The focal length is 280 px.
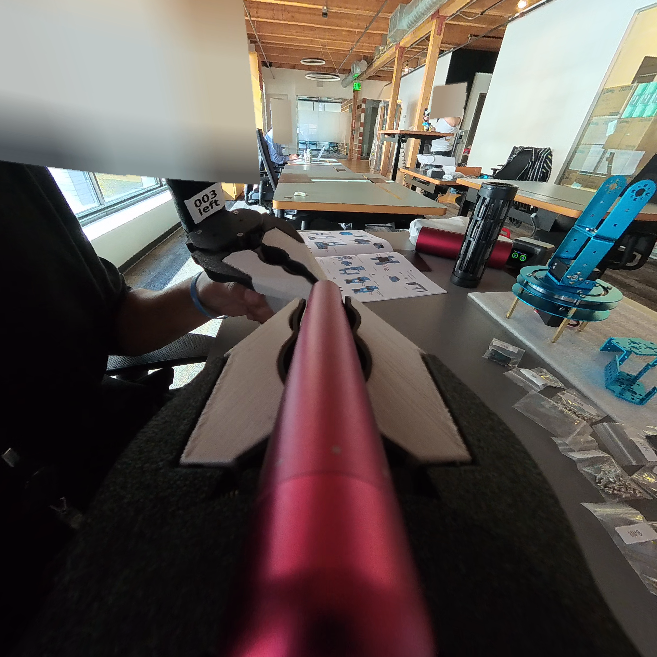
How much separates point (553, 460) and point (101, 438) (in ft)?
1.531

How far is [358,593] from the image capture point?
0.041 meters

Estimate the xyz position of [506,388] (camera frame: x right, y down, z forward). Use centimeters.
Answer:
(20.8, 7.1, 32.2)

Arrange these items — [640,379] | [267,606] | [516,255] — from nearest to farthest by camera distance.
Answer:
1. [267,606]
2. [640,379]
3. [516,255]

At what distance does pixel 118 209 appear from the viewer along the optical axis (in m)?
2.512

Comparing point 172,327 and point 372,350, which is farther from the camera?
point 172,327

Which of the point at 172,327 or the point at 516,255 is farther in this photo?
the point at 516,255

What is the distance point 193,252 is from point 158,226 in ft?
10.478

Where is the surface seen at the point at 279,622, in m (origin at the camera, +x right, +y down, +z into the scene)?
(-0.007, 0.041, 0.039)

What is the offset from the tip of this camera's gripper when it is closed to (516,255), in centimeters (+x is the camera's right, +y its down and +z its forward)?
(43.2, -15.3, 47.9)

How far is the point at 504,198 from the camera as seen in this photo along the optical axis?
45.6 centimetres

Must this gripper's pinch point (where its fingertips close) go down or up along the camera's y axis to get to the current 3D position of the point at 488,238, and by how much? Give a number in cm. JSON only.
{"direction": "up", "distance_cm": 14.5}

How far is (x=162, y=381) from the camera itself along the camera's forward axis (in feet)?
1.544

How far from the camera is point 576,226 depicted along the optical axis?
374 mm

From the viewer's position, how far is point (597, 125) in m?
3.812

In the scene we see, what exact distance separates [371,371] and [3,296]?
0.284 metres

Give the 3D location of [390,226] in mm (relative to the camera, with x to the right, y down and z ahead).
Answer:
(287, -474, 1274)

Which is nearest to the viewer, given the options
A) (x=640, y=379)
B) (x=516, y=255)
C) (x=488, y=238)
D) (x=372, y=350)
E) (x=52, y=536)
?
(x=372, y=350)

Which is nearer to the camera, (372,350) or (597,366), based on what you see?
(372,350)

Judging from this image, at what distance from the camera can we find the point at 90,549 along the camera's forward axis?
49 millimetres

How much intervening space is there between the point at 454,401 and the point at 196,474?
0.220 feet

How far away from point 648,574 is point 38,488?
465mm

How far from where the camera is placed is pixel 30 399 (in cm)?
23.6

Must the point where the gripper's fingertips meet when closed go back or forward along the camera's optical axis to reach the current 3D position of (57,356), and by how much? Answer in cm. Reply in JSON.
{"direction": "forward", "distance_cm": 10.6}

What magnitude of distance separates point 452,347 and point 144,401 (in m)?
0.445

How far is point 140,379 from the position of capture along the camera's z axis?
1.521 ft

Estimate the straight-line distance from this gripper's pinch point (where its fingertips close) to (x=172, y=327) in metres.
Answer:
0.283
